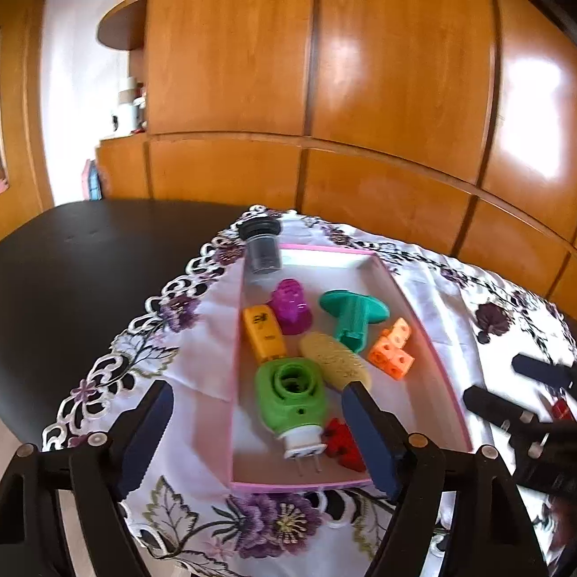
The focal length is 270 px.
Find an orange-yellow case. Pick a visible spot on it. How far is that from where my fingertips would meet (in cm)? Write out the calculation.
Where the fingertips would meet: pixel (256, 381), depth ≈ 13.1 cm
Orange-yellow case: pixel (263, 333), depth ≈ 23.4 cm
Forward = object depth - fingertip depth = 23.4 - 13.1 = 10.3 cm
Right of the fingertips ≈ 0.7 cm
Down from the fingertips ≈ -1.5 cm
Straight-line distance = √(forward² + right² + down²) = √(10.3² + 0.7² + (-1.5)²) = 10.4 cm
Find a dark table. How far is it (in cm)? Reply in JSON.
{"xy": [59, 266], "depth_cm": 38.0}
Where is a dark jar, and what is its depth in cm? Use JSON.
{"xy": [261, 247], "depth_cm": 31.9}
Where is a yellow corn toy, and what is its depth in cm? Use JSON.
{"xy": [337, 362], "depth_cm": 21.6}
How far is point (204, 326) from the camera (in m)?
0.284
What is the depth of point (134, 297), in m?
0.321
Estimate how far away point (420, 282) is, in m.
0.373
